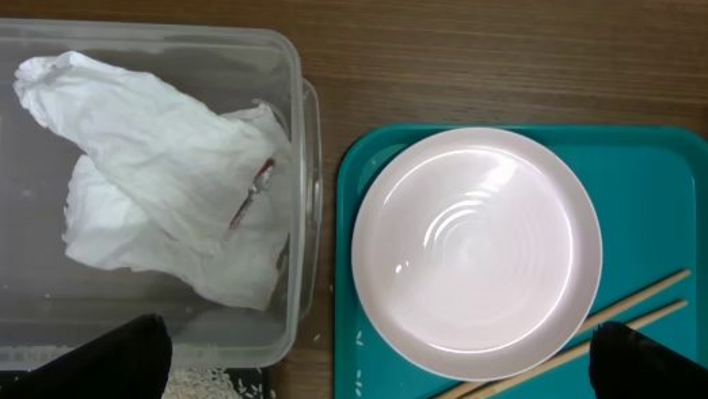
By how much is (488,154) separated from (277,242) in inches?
6.78

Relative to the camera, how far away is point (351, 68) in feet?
1.130

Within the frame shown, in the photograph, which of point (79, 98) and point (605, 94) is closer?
point (79, 98)

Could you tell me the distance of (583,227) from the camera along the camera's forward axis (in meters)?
0.324

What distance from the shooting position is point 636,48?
0.339m

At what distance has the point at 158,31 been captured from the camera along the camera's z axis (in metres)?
0.247

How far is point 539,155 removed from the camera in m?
0.322

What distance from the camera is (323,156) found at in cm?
34.5

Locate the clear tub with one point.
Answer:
[292,209]

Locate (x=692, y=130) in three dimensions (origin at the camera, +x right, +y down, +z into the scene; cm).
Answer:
(27.8, -5.6, 33.9)

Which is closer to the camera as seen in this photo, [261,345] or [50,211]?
[261,345]

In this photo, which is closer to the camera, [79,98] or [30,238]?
[79,98]

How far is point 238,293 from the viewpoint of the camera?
0.331 meters

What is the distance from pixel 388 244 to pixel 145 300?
0.190 metres

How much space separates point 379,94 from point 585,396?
0.947ft

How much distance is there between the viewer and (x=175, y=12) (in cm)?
34.7

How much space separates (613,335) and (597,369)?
1.1 cm

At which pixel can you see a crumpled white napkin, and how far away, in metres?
(163, 196), 0.299 metres

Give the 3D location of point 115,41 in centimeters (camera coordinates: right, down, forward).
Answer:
(-13.4, -8.9, 25.3)
